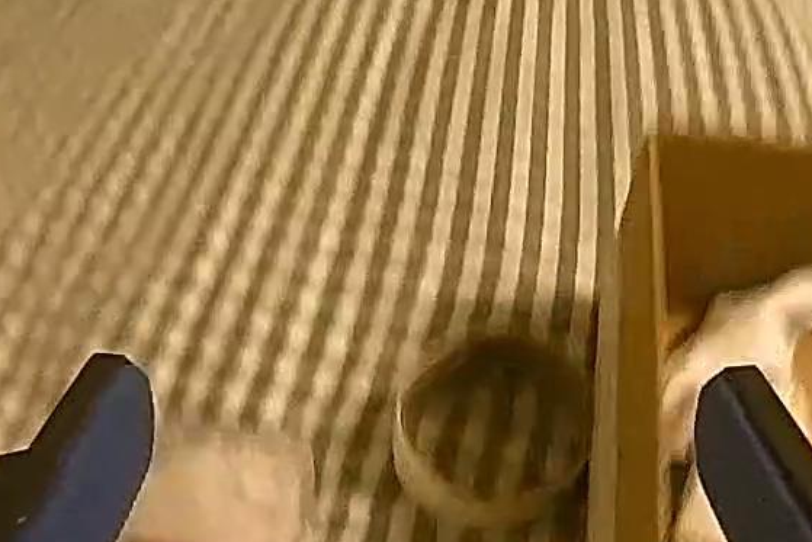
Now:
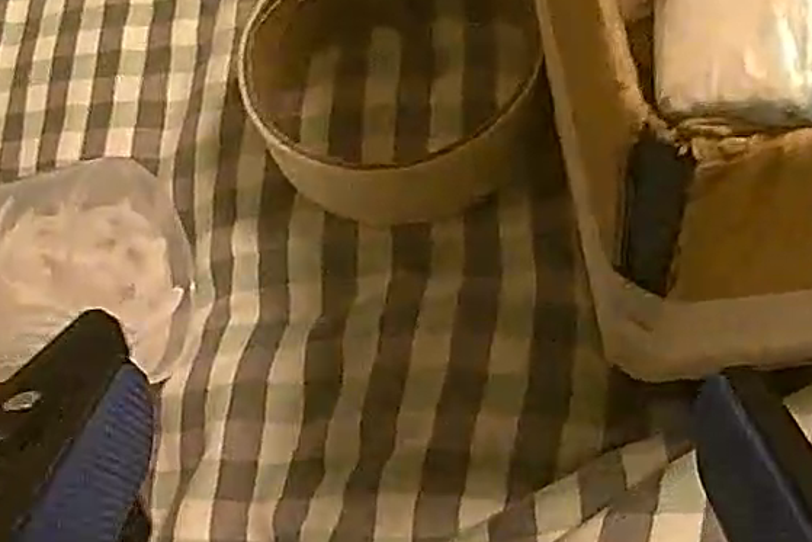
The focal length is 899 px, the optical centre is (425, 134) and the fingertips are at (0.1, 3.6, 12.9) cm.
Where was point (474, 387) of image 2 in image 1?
out of view
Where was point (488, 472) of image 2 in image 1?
out of view
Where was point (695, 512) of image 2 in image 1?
out of view
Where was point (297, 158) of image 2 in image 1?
[423, 473]
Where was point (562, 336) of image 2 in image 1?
out of view
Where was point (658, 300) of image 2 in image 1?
out of view
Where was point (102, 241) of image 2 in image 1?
[271, 481]
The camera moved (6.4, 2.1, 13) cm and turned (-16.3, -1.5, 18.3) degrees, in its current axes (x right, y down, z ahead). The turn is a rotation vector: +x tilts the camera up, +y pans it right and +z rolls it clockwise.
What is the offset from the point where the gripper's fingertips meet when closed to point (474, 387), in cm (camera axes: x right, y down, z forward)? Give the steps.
Same point in image 1: out of view, so can't triangulate
Estimated depth ≈ 19.4 cm
Right of the camera = (x − centre x) × depth ÷ focal length = (474 − 425) × 19.4 ÷ 899 = 1.1 cm
Down from the camera = (y − centre y) × depth ÷ focal length = (387 − 134) × 19.4 ÷ 899 = 5.5 cm
Offset = (right, down, depth) − fingertips = (1.1, 5.5, 19.4) − (0.1, 3.6, 12.9) = (1.0, 1.9, 6.5) cm
Between the fingers? no
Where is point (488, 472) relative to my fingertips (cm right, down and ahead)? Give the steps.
Same point in image 1: out of view, so can't triangulate
Estimated depth ≈ 17.9 cm
Right of the camera ≈ 1.3 cm
Down from the camera ≈ 7.1 cm
Offset = (right, down, depth) − fingertips = (1.3, 7.1, 17.9) − (0.1, 3.6, 12.9) = (1.2, 3.5, 5.0) cm
Between the fingers? no
